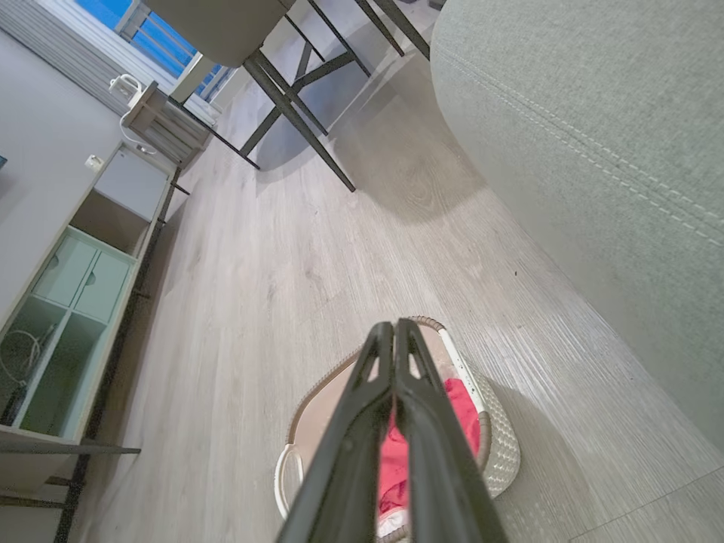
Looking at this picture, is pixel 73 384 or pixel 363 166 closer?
pixel 363 166

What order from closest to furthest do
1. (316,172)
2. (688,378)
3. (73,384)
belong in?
(688,378), (316,172), (73,384)

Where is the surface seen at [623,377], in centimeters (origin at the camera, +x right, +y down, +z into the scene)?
(30.5, 12.4, 40.6)

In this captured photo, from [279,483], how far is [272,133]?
184.1cm

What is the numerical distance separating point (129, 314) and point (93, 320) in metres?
0.571

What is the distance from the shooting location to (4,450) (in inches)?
48.27

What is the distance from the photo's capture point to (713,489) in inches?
12.18

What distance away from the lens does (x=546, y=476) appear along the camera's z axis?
0.413 meters

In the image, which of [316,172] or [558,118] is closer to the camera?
[558,118]

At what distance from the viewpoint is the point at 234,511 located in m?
0.765

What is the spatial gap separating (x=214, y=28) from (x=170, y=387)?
1.087 meters

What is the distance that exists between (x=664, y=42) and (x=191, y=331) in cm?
150.4

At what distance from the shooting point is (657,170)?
17.0 cm

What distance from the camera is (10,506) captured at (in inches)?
53.00

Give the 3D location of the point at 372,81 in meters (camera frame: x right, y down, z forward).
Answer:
(0.039, -0.724, 1.391)

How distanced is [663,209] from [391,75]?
51.51 inches

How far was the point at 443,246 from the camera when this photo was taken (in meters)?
0.710

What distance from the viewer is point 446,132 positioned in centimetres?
89.5

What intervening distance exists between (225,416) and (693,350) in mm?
997

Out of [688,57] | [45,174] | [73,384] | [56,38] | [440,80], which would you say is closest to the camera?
[688,57]

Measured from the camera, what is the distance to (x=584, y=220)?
226 mm

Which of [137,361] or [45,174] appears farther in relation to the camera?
[45,174]

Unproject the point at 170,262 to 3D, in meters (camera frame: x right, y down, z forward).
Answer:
(-1.048, -0.053, 2.105)
